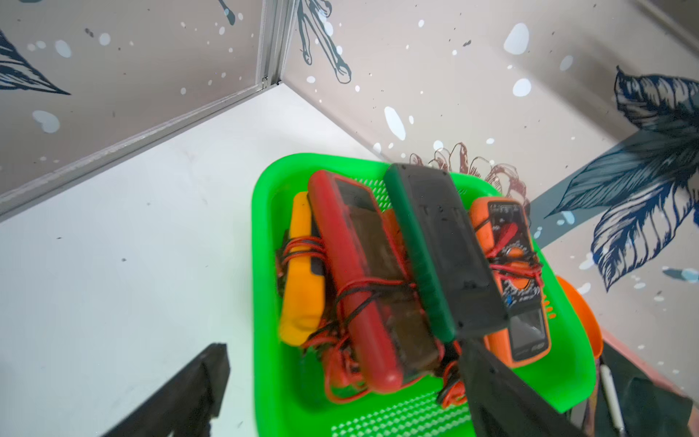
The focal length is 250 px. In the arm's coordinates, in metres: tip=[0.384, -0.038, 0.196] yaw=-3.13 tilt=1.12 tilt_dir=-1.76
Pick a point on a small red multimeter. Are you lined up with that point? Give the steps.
Small red multimeter: pixel (379, 311)
Where the gripper would land if it went straight down: (269, 378)
Gap right in the picture ≈ 0.054 m
Gap up in the picture ≈ 0.034 m
Picture right, in the arm's axes = (cos(yaw), sin(yaw)) = (cos(-3.13), sin(-3.13)) = (-1.000, -0.012)
Picture up, in the arm's axes = (-sin(yaw), cos(yaw)) = (0.012, -1.000)
Move = gap right × picture right + gap up × picture up = 0.054 × (-1.000, -0.012) + 0.034 × (0.012, -1.000) = (-0.054, -0.035) m
Goal = tip + move = (0.384, -0.038) + (-0.054, -0.035) = (0.330, -0.073) m
Length of the move = √((-0.054)² + (-0.035)²) = 0.064 m
Lined up (within 0.02 m)? 0.064 ≥ 0.02, so no
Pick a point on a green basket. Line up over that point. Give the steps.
Green basket: pixel (399, 414)
Where the gripper would land if it went straight down: (269, 378)
Gap right in the picture ≈ 0.116 m
Gap up in the picture ≈ -0.026 m
Picture right, in the arm's axes = (cos(yaw), sin(yaw)) = (cos(-3.13), sin(-3.13)) = (-1.000, -0.012)
Picture up, in the arm's axes = (-sin(yaw), cos(yaw)) = (0.012, -1.000)
Move = gap right × picture right + gap up × picture up = 0.116 × (-1.000, -0.012) + (-0.026) × (0.012, -1.000) = (-0.116, 0.025) m
Goal = tip + move = (0.384, -0.038) + (-0.116, 0.025) = (0.268, -0.013) m
Length of the move = √((-0.116)² + 0.025²) = 0.119 m
Lined up to begin with (within 0.02 m)? 0.119 ≥ 0.02, so no
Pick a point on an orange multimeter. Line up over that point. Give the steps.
Orange multimeter: pixel (520, 343)
Where the gripper would land if it went straight down: (269, 378)
Gap right in the picture ≈ 0.244 m
Gap up in the picture ≈ 0.030 m
Picture right, in the arm's axes = (cos(yaw), sin(yaw)) = (cos(-3.13), sin(-3.13)) = (-1.000, -0.012)
Picture up, in the arm's axes = (-sin(yaw), cos(yaw)) = (0.012, -1.000)
Move = gap right × picture right + gap up × picture up = 0.244 × (-1.000, -0.012) + 0.030 × (0.012, -1.000) = (-0.244, -0.033) m
Goal = tip + move = (0.384, -0.038) + (-0.244, -0.033) = (0.140, -0.071) m
Length of the move = √((-0.244)² + (-0.033)²) = 0.246 m
Lined up to begin with (within 0.02 m)? 0.246 ≥ 0.02, so no
